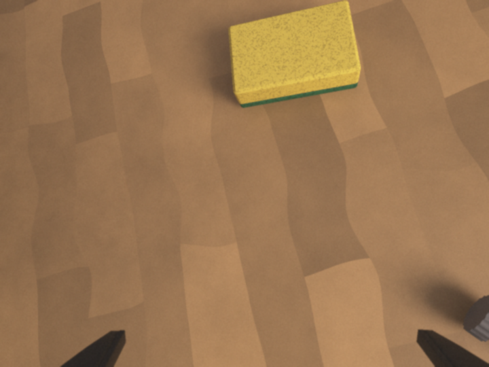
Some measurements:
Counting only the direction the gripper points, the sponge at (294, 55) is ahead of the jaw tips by 13.9 cm.
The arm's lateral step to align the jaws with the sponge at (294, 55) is 2.5 cm to the right.
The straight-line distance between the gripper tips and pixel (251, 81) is 17.1 cm.
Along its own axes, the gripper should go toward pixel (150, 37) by 9.3 cm to the left and 14.4 cm up.
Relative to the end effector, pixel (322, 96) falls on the right.
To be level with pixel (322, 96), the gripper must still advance 14.9 cm.
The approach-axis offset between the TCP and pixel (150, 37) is 21.0 cm.
